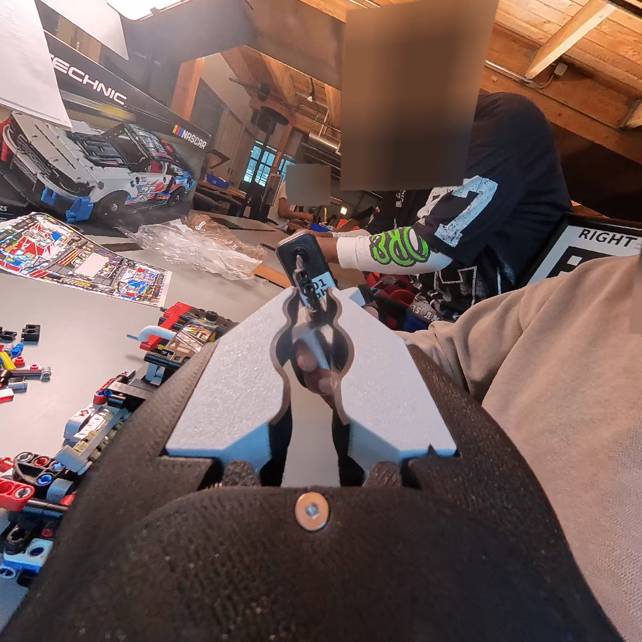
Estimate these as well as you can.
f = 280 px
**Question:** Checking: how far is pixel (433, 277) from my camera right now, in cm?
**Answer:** 88.8

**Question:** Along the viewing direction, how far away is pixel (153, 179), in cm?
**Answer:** 56.1

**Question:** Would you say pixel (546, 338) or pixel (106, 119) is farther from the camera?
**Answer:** pixel (106, 119)

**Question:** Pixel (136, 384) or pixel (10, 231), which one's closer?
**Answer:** pixel (136, 384)

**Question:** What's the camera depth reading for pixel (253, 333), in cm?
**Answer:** 9.9

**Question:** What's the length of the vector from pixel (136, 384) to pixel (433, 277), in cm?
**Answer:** 86.3

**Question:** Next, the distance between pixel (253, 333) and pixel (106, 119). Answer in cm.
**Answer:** 56.8

